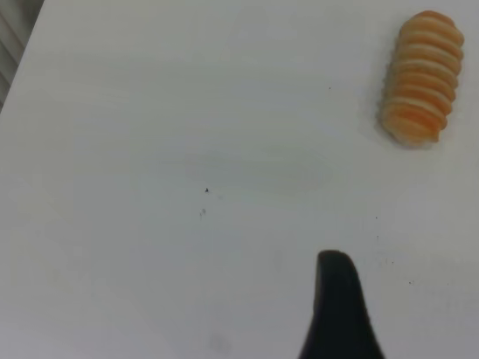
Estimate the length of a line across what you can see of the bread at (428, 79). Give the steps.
Actual size ≈ 6.3 cm
Endpoints: (389, 71), (456, 86)
Size in pixels = sqrt((456 - 389)^2 + (86 - 71)^2) = 69 px
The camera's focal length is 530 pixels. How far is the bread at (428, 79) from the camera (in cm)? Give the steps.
Depth = focal length * actual size / size in pixels = 530 * 6.3 / 69 = 48.4 cm
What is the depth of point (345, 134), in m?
0.52
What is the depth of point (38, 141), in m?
0.52
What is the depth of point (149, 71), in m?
0.55
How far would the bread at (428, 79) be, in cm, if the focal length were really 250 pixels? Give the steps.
Depth = focal length * actual size / size in pixels = 250 * 6.3 / 69 = 22.8 cm
